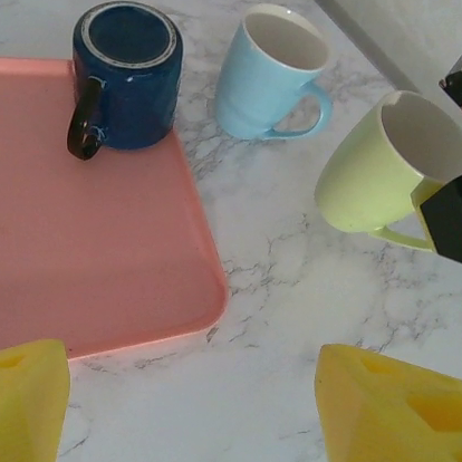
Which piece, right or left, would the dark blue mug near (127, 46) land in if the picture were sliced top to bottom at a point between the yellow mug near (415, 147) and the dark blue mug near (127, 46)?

left

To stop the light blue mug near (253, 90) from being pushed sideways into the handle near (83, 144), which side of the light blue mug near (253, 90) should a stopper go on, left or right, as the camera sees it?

left

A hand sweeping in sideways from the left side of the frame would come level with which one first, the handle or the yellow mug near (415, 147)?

the handle

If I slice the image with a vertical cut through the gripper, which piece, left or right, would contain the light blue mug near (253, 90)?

right

